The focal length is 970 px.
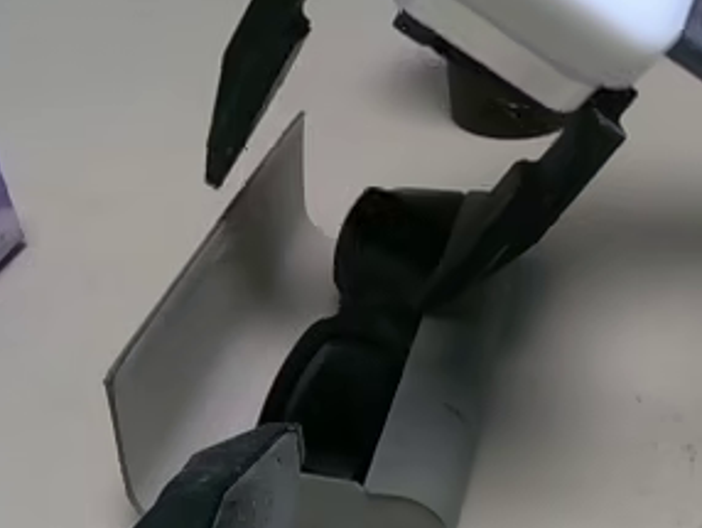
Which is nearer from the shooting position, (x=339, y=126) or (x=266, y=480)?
(x=266, y=480)

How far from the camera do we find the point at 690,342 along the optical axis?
0.295 m

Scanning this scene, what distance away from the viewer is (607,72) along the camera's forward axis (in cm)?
15.3

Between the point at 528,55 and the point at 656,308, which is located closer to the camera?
the point at 528,55

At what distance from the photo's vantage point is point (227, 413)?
287 mm

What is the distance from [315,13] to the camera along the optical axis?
0.602 m

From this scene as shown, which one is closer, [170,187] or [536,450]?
[536,450]

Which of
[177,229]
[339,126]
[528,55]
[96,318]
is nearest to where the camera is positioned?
[528,55]

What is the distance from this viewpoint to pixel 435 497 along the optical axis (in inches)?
9.07

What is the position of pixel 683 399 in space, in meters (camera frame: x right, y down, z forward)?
(0.098, 0.039, 0.274)

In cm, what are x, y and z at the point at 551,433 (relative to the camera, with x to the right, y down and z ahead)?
(5.7, 4.8, 26.9)

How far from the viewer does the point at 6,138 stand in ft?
1.589

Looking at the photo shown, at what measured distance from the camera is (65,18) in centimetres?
63.4

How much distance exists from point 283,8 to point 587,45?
0.358 feet

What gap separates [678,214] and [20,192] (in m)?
0.274

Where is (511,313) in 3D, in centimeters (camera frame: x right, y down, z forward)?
(5.4, 1.6, 32.1)

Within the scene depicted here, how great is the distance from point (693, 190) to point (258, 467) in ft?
1.024

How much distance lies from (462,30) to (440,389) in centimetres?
11.7

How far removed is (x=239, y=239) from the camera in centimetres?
30.0

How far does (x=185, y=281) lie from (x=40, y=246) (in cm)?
14.7

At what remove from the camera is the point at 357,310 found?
28.5 centimetres

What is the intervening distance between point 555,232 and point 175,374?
0.164 metres

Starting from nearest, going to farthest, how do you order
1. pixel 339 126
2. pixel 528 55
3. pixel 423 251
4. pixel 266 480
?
pixel 266 480 → pixel 528 55 → pixel 423 251 → pixel 339 126
